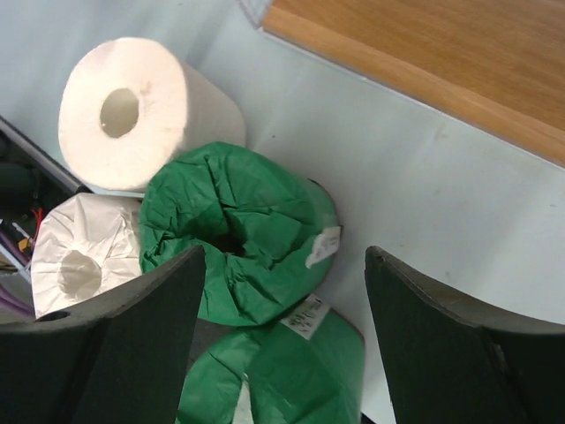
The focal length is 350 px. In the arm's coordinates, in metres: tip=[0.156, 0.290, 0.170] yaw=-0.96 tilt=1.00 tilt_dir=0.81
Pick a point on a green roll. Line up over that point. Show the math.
Green roll: at (266, 224)
Spot straight below the gripper: (307, 251)
Error right in the picture ~ -0.020 m
Error up in the picture ~ 0.014 m
Picture right, in the arm's axes = (cos(yaw), sin(yaw)) = (cos(-0.96), sin(-0.96)) = (0.574, -0.819)
Picture up, in the arm's axes = (-sin(yaw), cos(yaw)) = (0.819, 0.574)
Move = error right * picture right + error up * picture up = -0.020 * (0.574, -0.819) + 0.014 * (0.819, 0.574) = (0.000, 0.024) m
Goal = tip + move = (0.156, 0.290) + (0.000, 0.024) = (0.156, 0.314) m
Distance to move = sqrt(0.000**2 + 0.024**2) = 0.024 m
Lined up to begin with (within 0.02 m)? 0.024 >= 0.02, so no
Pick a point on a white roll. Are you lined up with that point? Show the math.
White roll: at (138, 108)
Spot straight below the gripper: (307, 251)
Error right in the picture ~ -0.126 m
Error up in the picture ~ 0.101 m
Picture right, in the arm's axes = (cos(yaw), sin(yaw)) = (cos(-0.96), sin(-0.96)) = (0.574, -0.819)
Picture up, in the arm's axes = (-sin(yaw), cos(yaw)) = (0.819, 0.574)
Move = error right * picture right + error up * picture up = -0.126 * (0.574, -0.819) + 0.101 * (0.819, 0.574) = (0.010, 0.161) m
Goal = tip + move = (0.156, 0.290) + (0.010, 0.161) = (0.166, 0.451) m
Distance to move = sqrt(0.010**2 + 0.161**2) = 0.161 m
Lined up (within 0.02 m)? 0.161 >= 0.02, so no
